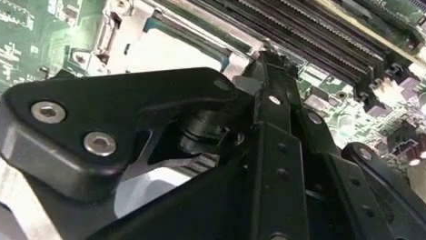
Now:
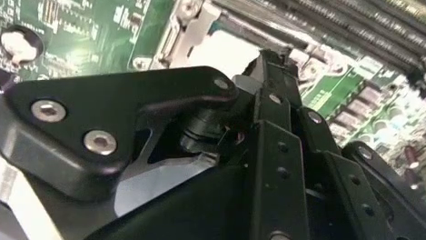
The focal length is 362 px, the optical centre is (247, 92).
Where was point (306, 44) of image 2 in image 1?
[248, 46]
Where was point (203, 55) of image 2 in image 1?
[141, 53]
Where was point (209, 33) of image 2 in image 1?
[144, 30]
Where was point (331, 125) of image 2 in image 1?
hidden
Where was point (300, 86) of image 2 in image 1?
hidden
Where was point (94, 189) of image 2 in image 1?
on the gripper
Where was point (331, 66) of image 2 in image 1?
hidden
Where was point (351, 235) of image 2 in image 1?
on the gripper
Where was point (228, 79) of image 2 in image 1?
on the gripper
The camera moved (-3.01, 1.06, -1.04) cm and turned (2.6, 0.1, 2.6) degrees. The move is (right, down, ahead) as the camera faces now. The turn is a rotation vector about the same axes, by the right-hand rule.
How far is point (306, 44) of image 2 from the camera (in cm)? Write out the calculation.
In image 1: (248, 46)
Lens distortion: small
With the camera's turn undone = (248, 46) rotated by (-2.6, -0.1, -2.6) degrees = (246, 63)
Disparity in x = 246 - 306 = -60 px
Pixels from centre = 246 - 247 = -1 px
Depth = (focal length * move right - pixels from centre * move ahead) / disparity = (362 * (-3.01) - (-1) * (-1.04)) / (-60) = (-1089.62 - 1.04) / (-60) = -1090.66 / (-60) = 18.2 cm
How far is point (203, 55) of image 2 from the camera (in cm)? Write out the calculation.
In image 1: (141, 53)
Lens distortion: small
With the camera's turn undone = (141, 53) rotated by (-2.6, -0.1, -2.6) degrees = (139, 74)
Disparity in x = 139 - 203 = -64 px
Pixels from centre = 139 - 247 = -108 px
Depth = (focal length * move right - pixels from centre * move ahead) / disparity = (362 * (-3.01) - (-108) * (-1.04)) / (-64) = (-1089.62 - 112.32) / (-64) = -1201.94 / (-64) = 18.8 cm
